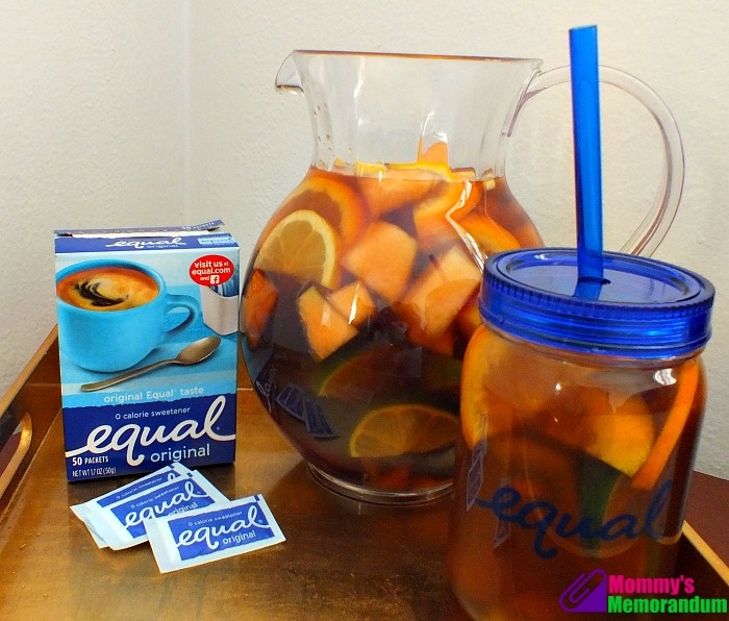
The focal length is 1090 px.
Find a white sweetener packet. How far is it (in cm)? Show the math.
Location: (151, 506)
Endpoints: (95, 531), (211, 483)
Span in pixels = √((211 − 95)² + (531 − 483)²) = 126 px
Physical span ≈ 5.9 cm
Distance from the camera = focal length × physical span / span in pixels = 1090 × 5.9 / 126 = 51.0 cm
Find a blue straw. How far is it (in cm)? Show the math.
Location: (586, 157)
Endpoints: (584, 26), (591, 297)
Span in pixels = √((591 − 584)² + (297 − 26)²) = 271 px
Physical span ≈ 11.0 cm
Distance from the camera = focal length × physical span / span in pixels = 1090 × 11.0 / 271 = 44.2 cm
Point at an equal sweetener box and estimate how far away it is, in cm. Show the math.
Location: (147, 348)
Endpoints: (141, 471), (153, 229)
Span in pixels = √((153 − 141)² + (471 − 229)²) = 242 px
Physical span ≈ 11.5 cm
Distance from the camera = focal length × physical span / span in pixels = 1090 × 11.5 / 242 = 51.8 cm
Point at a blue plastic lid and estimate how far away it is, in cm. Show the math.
Location: (600, 319)
Endpoints: (481, 290), (710, 317)
Span in pixels = √((710 − 481)² + (317 − 290)²) = 231 px
Physical span ≈ 8.6 cm
Distance from the camera = focal length × physical span / span in pixels = 1090 × 8.6 / 231 = 40.6 cm
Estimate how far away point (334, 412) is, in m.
0.488
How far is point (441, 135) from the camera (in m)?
0.505
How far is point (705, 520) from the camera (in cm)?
57.0
